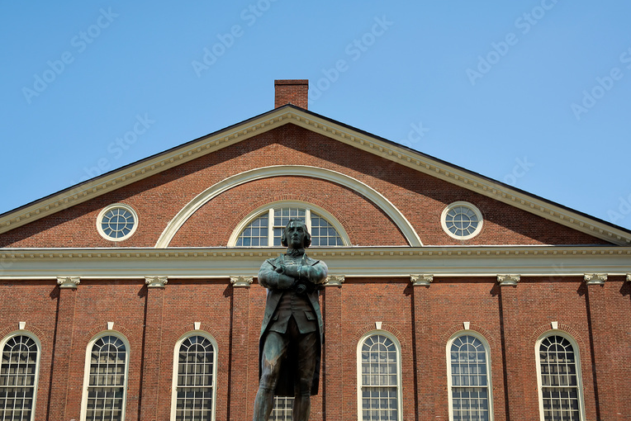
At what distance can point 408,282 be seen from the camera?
1316 inches

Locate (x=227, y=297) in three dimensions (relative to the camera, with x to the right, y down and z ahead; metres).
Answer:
(-2.91, 2.89, 33.29)

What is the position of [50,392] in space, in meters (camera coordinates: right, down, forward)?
(-8.48, 5.84, 32.12)

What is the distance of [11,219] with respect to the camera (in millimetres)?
33829

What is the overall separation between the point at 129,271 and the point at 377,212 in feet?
28.2

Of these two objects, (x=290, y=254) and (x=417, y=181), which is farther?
(x=417, y=181)

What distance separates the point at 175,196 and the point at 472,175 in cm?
1012

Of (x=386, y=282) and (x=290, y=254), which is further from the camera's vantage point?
(x=386, y=282)

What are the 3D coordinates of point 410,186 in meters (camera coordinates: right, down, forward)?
(3.27, -0.84, 34.56)

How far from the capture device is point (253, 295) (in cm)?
3322

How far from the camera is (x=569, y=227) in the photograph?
3373 centimetres

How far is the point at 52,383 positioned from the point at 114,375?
6.49 feet

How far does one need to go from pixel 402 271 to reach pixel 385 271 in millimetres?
579

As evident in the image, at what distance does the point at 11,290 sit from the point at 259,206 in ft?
28.9

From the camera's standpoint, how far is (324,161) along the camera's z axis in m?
35.0

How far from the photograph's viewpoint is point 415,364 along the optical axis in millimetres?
32341

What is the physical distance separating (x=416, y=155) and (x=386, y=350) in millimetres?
6690

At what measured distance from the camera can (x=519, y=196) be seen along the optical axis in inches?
1329

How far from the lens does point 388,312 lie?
33075 millimetres

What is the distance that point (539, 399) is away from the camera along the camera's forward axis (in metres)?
32.0

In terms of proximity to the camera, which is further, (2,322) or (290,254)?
(2,322)
